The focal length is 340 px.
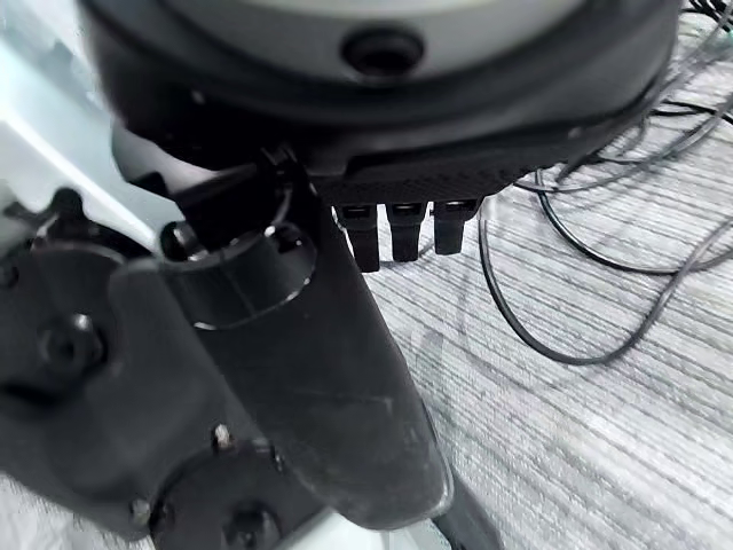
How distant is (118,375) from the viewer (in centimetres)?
15.1

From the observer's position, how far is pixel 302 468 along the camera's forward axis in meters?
0.086

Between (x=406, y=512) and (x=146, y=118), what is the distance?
117mm

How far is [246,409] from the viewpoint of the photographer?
7.5 centimetres

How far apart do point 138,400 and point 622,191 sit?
313 mm

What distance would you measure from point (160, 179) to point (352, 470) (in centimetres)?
7.9

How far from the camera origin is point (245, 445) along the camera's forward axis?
12.7 cm

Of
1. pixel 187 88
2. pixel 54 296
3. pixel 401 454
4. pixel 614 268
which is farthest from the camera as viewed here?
pixel 614 268

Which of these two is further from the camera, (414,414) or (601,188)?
(601,188)

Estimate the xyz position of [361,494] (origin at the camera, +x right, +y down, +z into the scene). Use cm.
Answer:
(-0.1, 5.8, 9.6)

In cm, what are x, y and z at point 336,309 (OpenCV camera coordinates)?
(-0.6, 0.5, 7.1)

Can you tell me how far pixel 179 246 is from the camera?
0.062 m

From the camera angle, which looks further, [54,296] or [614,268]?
[614,268]

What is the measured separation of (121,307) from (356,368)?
0.116 meters

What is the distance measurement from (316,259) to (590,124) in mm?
50

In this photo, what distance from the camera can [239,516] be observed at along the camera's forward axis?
12.9cm

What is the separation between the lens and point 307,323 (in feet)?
0.224

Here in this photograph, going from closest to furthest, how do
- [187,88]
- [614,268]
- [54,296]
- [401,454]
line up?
[187,88] → [401,454] → [54,296] → [614,268]

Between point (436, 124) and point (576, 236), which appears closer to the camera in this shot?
point (436, 124)

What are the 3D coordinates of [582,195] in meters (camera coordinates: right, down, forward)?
(0.155, -0.064, 0.248)

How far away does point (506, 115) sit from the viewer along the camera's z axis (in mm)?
49

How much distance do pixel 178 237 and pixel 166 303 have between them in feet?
0.315

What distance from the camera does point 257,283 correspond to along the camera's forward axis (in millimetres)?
60
